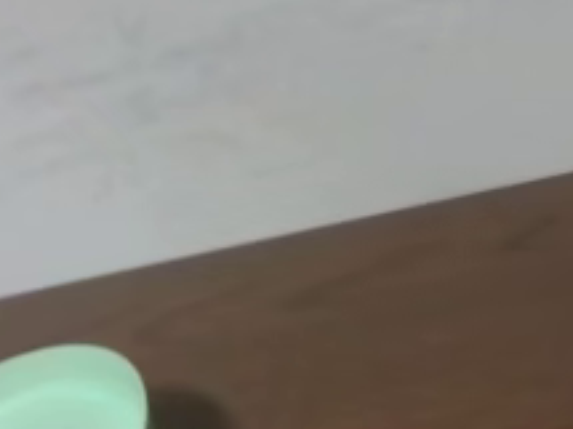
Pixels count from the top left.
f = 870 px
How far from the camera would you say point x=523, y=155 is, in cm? Roughly 60.1 centimetres.
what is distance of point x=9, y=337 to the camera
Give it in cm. Roughly 64.1 centimetres.
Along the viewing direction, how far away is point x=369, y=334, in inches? Roughly 19.1 inches.
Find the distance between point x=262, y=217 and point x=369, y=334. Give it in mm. Roughly 190 millimetres.
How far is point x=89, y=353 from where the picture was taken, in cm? Roughly 45.3 centimetres.
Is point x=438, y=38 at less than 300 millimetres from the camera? No.
